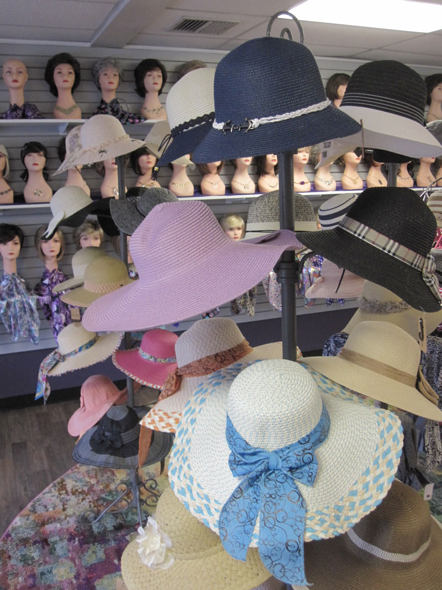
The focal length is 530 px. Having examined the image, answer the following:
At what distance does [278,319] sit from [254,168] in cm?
143

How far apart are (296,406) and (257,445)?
101 millimetres

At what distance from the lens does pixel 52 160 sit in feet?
13.1

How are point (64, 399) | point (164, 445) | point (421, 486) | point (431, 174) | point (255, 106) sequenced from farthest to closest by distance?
point (431, 174) > point (64, 399) > point (164, 445) > point (421, 486) > point (255, 106)

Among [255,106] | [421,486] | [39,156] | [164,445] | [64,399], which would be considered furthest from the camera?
[64,399]

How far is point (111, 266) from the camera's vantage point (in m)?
2.24

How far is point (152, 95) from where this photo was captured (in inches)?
158

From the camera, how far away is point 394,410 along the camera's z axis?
7.39ft

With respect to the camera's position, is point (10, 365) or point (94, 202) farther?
point (10, 365)

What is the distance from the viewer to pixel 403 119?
4.50 feet

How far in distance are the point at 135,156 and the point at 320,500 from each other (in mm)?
3474

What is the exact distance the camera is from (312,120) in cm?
102

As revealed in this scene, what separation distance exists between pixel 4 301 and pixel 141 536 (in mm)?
2982

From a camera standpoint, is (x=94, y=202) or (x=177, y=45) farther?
(x=177, y=45)

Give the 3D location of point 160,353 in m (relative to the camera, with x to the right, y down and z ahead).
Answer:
(-0.23, 0.22, 2.03)

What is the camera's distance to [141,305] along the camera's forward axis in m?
1.13

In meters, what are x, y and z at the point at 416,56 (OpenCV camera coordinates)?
(1.76, -2.14, 4.74)

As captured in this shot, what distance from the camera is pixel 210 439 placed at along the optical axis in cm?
103

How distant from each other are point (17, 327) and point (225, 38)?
262cm

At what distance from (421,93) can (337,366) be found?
2.53 feet

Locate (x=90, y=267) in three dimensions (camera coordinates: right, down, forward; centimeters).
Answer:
(-55, -12, 224)

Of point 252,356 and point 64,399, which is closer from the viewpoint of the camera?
point 252,356

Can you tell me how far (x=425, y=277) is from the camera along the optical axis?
117cm
